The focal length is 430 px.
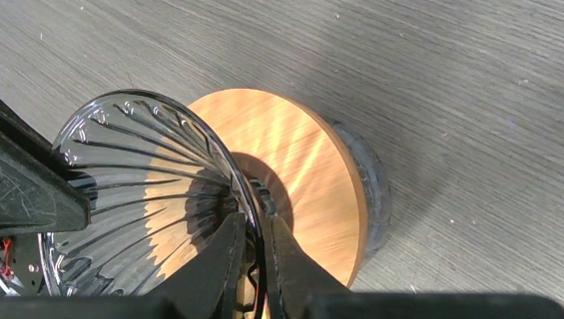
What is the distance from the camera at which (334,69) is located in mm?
288

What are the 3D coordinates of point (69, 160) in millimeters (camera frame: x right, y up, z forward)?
(-89, -1, 176)

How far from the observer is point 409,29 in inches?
10.42

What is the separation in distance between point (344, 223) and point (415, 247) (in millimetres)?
113

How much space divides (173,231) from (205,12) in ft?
0.64

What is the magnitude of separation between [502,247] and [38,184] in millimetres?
236

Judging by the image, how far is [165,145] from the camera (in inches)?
7.37

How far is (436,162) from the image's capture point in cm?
26.0

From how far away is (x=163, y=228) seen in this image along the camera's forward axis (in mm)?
210

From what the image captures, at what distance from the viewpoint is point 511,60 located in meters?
0.24

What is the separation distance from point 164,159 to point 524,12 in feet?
0.67

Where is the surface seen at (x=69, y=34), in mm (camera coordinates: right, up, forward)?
(-209, 123, 416)

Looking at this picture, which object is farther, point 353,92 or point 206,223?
point 353,92

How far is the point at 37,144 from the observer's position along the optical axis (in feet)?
0.54

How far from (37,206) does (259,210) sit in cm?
8.6

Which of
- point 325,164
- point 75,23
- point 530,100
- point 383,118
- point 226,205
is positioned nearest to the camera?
point 325,164

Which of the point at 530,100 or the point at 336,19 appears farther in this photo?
the point at 336,19

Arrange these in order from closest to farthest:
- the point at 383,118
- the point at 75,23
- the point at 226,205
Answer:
the point at 226,205
the point at 383,118
the point at 75,23

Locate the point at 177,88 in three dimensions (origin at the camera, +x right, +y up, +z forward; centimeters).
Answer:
(-8.6, 5.8, 35.3)

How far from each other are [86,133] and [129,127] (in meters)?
0.02

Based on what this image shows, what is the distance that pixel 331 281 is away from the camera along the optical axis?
88 mm

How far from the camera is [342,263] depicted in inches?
6.92

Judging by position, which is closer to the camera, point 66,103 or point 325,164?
point 325,164
